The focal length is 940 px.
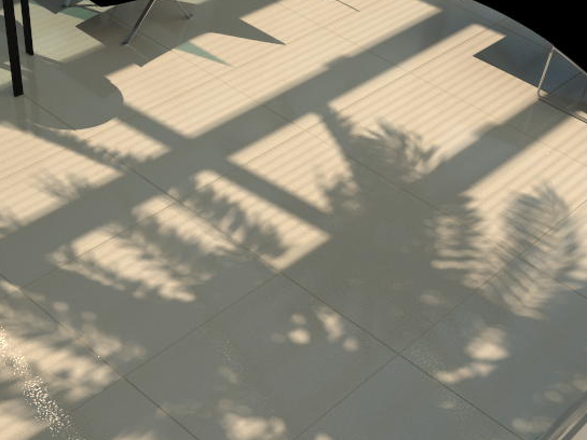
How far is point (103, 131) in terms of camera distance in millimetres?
6028

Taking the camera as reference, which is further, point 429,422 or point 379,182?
point 379,182

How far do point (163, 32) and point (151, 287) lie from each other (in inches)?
106

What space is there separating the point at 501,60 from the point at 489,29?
46 centimetres

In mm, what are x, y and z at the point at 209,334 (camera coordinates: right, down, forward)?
(-426, 584, 4746)

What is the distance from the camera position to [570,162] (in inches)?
248

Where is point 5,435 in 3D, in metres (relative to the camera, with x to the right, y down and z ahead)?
(-1.30, 0.97, 4.12)

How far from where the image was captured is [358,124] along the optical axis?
6.39 meters

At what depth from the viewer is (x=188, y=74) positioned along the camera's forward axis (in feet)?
21.8

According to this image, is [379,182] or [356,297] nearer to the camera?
[356,297]

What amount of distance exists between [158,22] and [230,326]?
315cm

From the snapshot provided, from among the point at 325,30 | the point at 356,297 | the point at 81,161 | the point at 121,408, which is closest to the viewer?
the point at 121,408

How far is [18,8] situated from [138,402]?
12.7 feet

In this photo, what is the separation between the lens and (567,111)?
22.2 ft

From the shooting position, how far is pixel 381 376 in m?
4.65

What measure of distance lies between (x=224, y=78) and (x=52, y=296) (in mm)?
2398

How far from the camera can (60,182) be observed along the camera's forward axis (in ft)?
18.3

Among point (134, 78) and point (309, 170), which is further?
point (134, 78)

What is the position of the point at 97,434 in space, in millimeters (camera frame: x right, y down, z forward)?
(-894, 973, 4179)

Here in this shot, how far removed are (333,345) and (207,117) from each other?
2120 millimetres

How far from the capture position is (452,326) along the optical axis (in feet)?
16.4

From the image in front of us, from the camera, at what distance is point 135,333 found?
4.70 m

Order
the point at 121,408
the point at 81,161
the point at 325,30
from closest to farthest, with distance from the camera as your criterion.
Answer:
the point at 121,408 < the point at 81,161 < the point at 325,30
